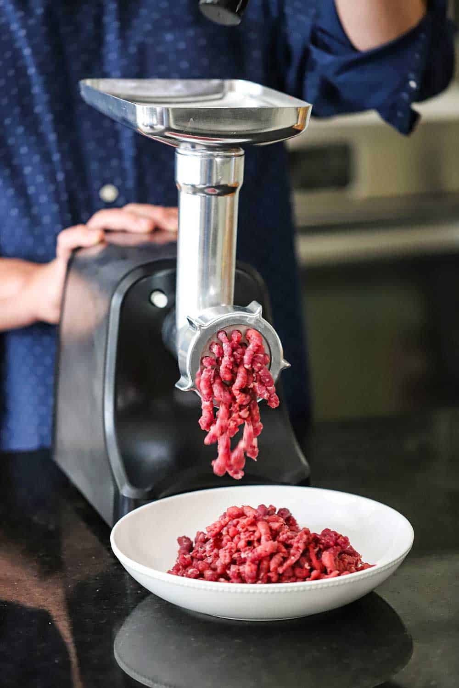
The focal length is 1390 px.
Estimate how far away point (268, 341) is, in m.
1.07
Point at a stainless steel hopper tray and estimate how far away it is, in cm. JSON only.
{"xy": [199, 110], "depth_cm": 101.2}
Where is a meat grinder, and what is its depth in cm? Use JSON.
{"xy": [168, 306], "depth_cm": 118.7}
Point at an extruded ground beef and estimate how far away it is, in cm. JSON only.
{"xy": [265, 550], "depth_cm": 99.8}
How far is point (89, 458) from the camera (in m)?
1.23
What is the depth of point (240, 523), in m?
1.04
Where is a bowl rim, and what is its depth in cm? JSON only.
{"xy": [254, 587], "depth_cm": 94.4}
